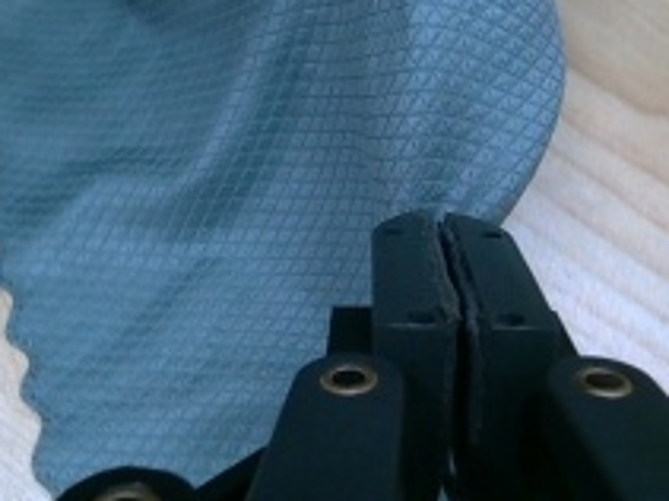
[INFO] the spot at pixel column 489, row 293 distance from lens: 8 cm
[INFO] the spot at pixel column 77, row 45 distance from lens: 17 cm
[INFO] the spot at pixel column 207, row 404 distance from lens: 11 cm
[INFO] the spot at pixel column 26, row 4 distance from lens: 17 cm
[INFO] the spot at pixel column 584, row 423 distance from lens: 6 cm
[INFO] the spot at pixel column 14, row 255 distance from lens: 14 cm
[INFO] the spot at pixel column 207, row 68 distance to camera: 14 cm
